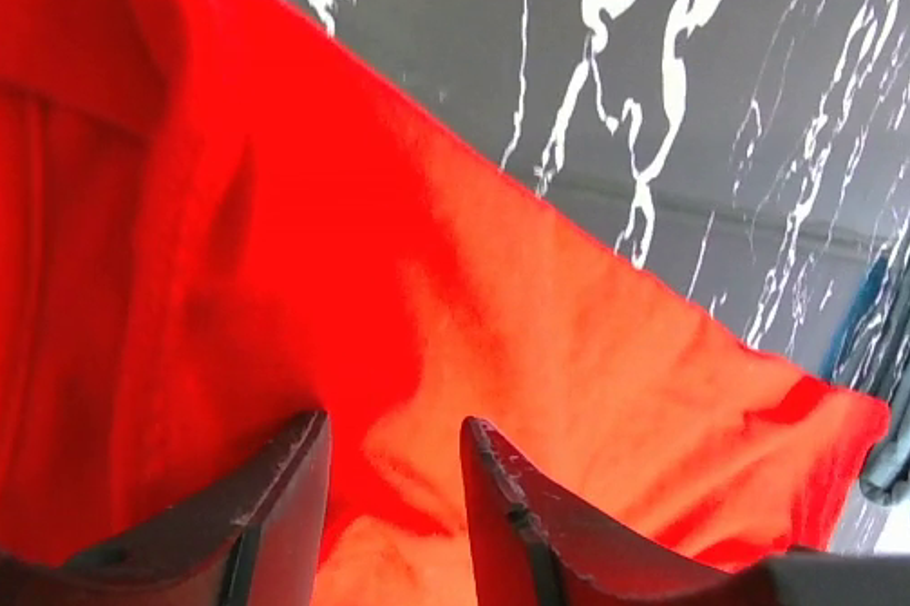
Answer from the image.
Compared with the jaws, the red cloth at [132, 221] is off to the left.
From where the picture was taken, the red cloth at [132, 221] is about 0.11 meters away.
